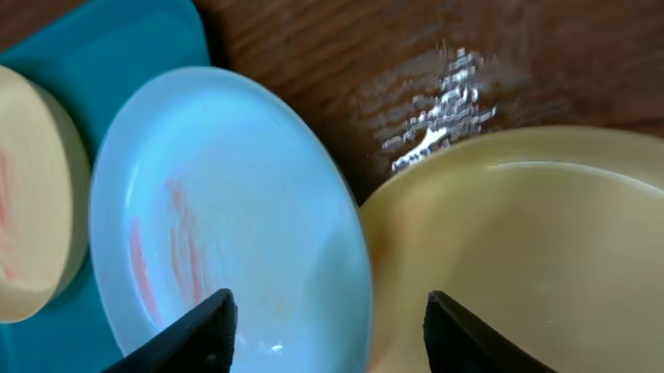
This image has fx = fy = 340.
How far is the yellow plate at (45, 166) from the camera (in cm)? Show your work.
Real span: about 15.1 cm
Edges: (45, 91), (45, 304)
Span in pixels = 304 - 91 = 213 px
Depth = focal length * real span / span in pixels = 340 * 15.1 / 213 = 24.1 cm
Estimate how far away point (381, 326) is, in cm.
16.5
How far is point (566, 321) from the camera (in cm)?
13.8
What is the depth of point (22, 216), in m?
0.26
